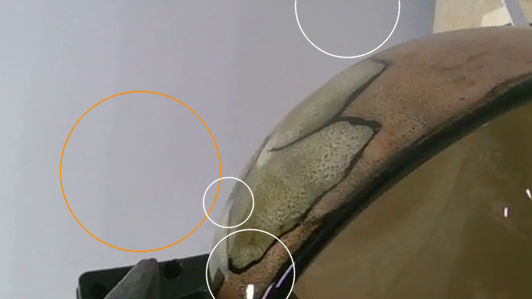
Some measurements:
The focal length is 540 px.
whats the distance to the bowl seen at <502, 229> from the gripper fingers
104 millimetres.

